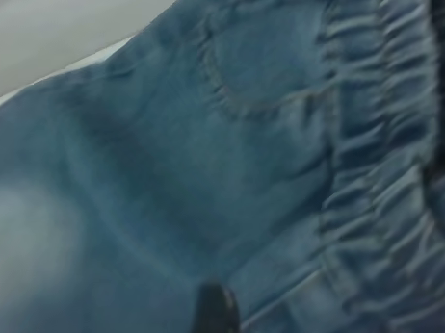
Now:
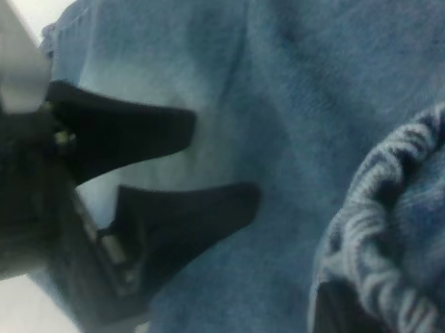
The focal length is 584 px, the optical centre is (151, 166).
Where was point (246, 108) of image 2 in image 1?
[85, 208]
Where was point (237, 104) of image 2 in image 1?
[80, 206]
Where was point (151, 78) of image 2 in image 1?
[23, 198]
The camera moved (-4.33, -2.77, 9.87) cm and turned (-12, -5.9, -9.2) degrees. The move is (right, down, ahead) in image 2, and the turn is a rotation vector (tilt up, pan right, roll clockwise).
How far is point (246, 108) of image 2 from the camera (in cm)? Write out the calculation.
In image 1: (85, 208)
Lens distortion: small
With the camera's turn undone = (85, 208) rotated by (12, 5.9, 9.2) degrees = (149, 79)
Shift in x = 149 - 246 = -97 px
Pixels from centre = 149 - 151 = -2 px
Depth = (focal length * move right - pixels from centre * move ahead) / shift = (584 * (-4.33) - (-2) * 9.87) / (-97) = (-2528.72 - (-19.74)) / (-97) = -2508.98 / (-97) = 25.9 cm
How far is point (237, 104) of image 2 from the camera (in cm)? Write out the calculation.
In image 1: (80, 206)
Lens distortion: small
With the camera's turn undone = (80, 206) rotated by (12, 5.9, 9.2) degrees = (144, 77)
Shift in x = 144 - 237 = -93 px
Pixels from centre = 144 - 151 = -7 px
Depth = (focal length * move right - pixels from centre * move ahead) / shift = (584 * (-4.33) - (-7) * 9.87) / (-93) = (-2528.72 - (-69.09)) / (-93) = -2459.63 / (-93) = 26.4 cm
